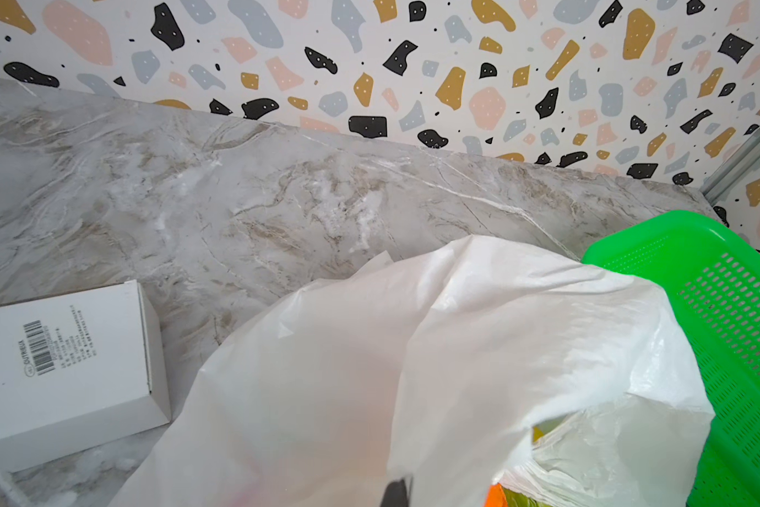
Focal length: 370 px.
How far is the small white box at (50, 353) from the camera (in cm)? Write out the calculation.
Physical span ~ 9.9 cm
Edge pixels: (41, 299), (69, 453)
Span in pixels = sqrt((69 - 41)**2 + (453 - 299)**2) = 157 px
Depth = focal length * physical span / span in pixels = 370 * 9.9 / 157 = 23.3 cm
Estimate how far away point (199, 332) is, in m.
0.320
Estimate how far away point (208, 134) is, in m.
0.454
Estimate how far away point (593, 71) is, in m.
0.526
